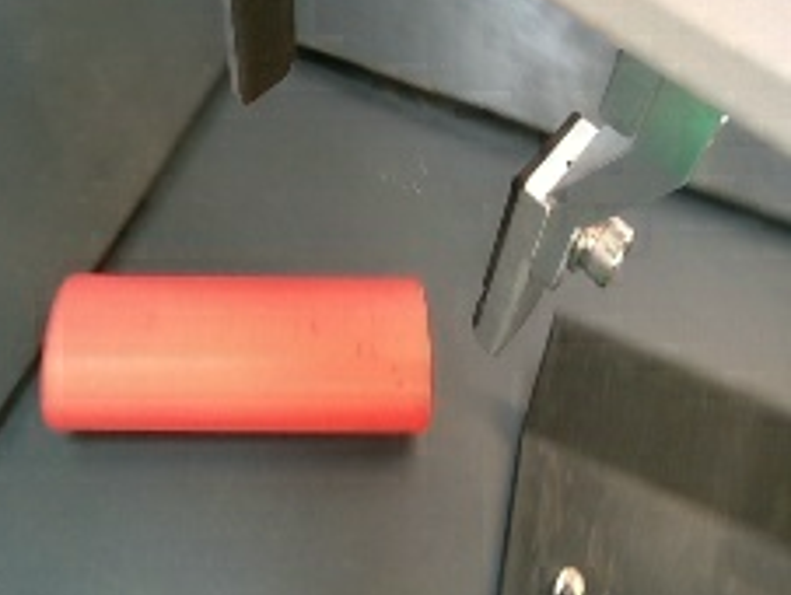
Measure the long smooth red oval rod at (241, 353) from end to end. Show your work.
Physical size ≈ 14.9 cm
Opposite edges: (43, 353), (428, 353)
Size in pixels = 428 − 43 = 385 px
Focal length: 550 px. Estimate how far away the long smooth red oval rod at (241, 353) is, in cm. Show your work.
Depth = focal length × physical size ÷ size in pixels = 550 × 14.9 ÷ 385 = 21.3 cm
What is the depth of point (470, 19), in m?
0.324
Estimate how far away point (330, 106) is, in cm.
33.6
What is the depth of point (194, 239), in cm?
28.4
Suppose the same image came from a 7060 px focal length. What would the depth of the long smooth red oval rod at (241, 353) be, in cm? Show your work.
Depth = focal length × physical size ÷ size in pixels = 7060 × 14.9 ÷ 385 = 273.2 cm
